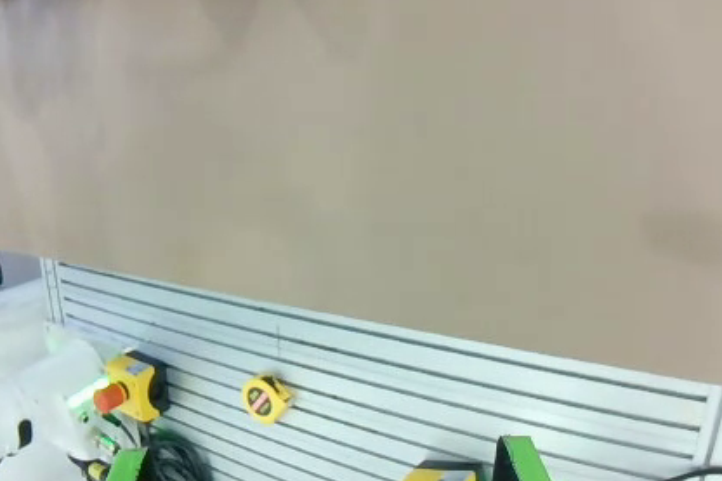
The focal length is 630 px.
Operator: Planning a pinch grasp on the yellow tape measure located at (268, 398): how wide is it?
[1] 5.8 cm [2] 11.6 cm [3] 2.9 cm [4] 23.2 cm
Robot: [1] 5.8 cm
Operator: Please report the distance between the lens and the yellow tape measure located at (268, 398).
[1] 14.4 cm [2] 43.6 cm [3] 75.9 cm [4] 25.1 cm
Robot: [3] 75.9 cm
